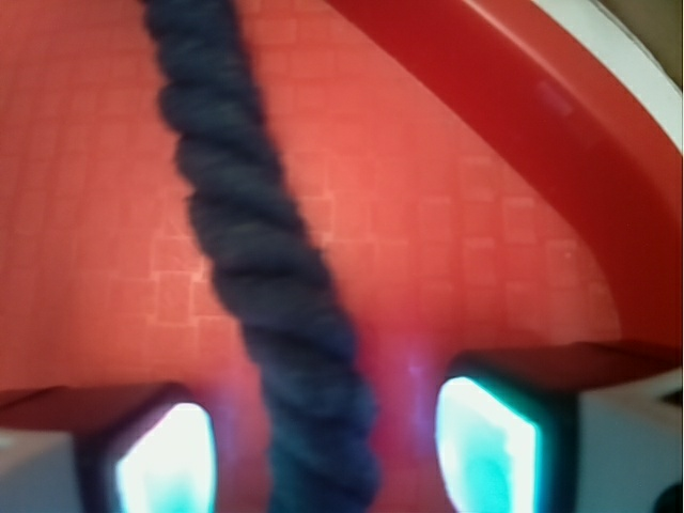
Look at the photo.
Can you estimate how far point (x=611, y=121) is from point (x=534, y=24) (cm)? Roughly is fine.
approx. 2 centimeters
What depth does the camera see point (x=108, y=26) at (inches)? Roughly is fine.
approx. 3 inches
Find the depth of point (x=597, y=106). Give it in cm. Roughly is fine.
approx. 6 centimeters
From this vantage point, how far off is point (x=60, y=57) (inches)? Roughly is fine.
approx. 3 inches
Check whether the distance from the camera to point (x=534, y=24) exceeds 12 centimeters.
nope
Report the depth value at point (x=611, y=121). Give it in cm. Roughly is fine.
approx. 6 centimeters
